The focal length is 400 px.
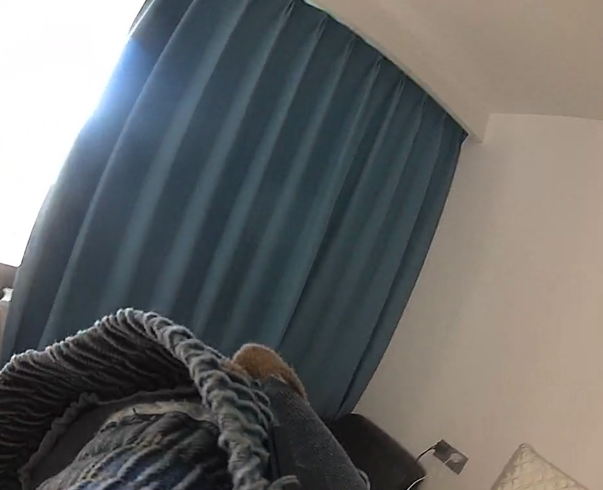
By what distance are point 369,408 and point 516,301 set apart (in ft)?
3.16

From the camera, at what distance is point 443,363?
67.71 inches

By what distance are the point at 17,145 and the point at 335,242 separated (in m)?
1.37

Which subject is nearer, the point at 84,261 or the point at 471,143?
the point at 84,261

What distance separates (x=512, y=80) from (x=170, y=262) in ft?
5.72

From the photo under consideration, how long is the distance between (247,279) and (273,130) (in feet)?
2.00

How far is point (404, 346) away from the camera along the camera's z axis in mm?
1945

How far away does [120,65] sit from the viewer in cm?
118.6

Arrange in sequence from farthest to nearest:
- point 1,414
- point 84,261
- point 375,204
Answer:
point 375,204
point 84,261
point 1,414

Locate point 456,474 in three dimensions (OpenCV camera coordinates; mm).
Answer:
(708, 919, 1396)

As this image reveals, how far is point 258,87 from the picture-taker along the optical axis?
1.47m

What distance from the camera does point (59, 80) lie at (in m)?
1.22

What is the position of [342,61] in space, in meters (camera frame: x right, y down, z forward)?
(0.205, -0.821, 1.617)

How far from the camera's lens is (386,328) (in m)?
2.02

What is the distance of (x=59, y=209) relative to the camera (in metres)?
1.14

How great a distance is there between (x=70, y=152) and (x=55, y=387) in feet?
4.26

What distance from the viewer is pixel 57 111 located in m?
1.23

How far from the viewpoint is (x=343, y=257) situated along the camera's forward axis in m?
1.81

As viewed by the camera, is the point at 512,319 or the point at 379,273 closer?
the point at 512,319

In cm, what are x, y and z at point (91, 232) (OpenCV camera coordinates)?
(-70.2, -7.0, 121.3)

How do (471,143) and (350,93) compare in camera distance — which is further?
(471,143)

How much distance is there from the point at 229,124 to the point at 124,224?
0.53m

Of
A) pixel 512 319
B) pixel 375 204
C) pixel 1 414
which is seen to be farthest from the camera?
pixel 375 204
